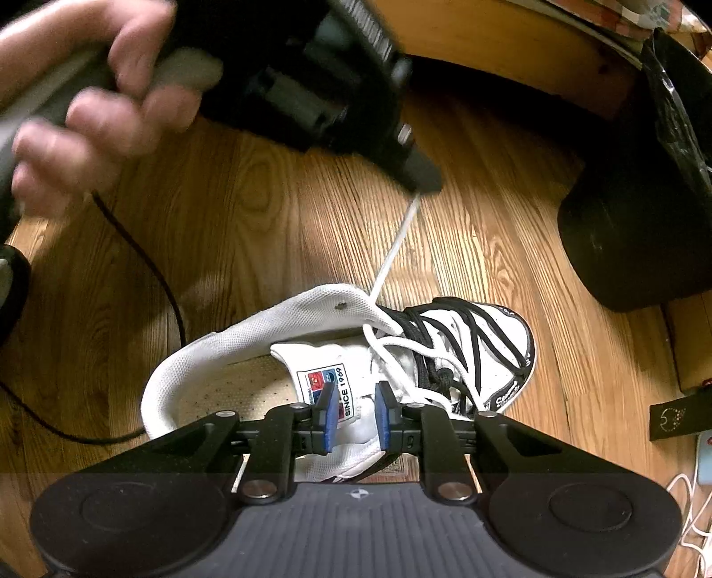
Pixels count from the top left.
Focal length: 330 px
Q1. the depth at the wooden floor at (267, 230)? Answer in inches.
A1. 12.1

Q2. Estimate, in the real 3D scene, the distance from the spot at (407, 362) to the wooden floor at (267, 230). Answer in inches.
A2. 7.6

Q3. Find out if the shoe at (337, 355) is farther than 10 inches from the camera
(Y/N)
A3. N

